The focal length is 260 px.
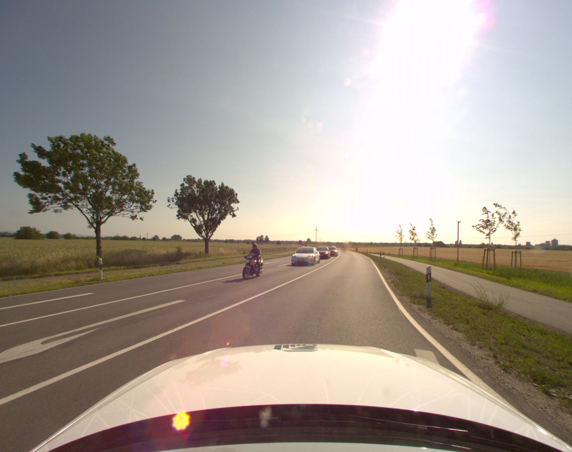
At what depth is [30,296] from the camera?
8.28 m

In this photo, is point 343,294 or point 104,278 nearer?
point 343,294

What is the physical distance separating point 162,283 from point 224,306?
5.54m

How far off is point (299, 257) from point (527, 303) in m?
14.1

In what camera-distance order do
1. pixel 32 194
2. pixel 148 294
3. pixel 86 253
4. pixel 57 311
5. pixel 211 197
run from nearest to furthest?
pixel 57 311, pixel 148 294, pixel 32 194, pixel 86 253, pixel 211 197

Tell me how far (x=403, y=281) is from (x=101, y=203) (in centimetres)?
2156

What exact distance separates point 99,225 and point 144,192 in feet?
13.3

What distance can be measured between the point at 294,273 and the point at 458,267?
1634cm

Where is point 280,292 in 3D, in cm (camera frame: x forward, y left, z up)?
(852, 17, -215)

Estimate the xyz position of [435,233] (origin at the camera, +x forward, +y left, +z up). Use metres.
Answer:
(34.96, -20.06, -1.11)

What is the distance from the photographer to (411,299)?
24.1 ft

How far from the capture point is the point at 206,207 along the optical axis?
104 feet

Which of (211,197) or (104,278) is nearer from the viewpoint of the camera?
(104,278)

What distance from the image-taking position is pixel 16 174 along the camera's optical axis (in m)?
16.6

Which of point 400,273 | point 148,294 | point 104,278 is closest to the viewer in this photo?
point 148,294

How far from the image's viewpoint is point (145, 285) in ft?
33.3

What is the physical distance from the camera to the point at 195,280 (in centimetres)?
1153

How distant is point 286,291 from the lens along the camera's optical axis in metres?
8.55

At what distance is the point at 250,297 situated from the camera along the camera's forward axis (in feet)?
25.1

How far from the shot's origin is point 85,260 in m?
19.4

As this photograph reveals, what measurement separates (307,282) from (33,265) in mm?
17643

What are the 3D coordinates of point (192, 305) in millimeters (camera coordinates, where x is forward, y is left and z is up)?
(6661, 2369, -2004)

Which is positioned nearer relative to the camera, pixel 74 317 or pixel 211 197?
pixel 74 317
